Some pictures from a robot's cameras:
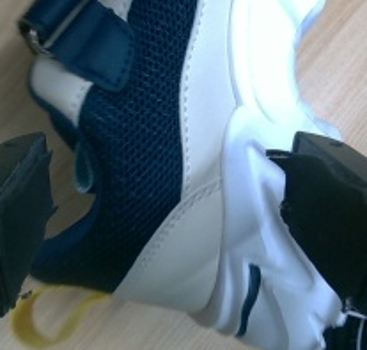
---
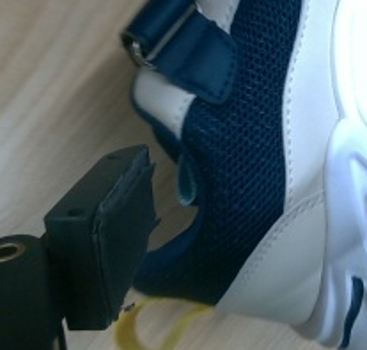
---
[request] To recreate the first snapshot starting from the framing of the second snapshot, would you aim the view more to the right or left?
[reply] Right
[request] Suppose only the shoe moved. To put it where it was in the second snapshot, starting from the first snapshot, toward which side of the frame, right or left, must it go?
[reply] Right
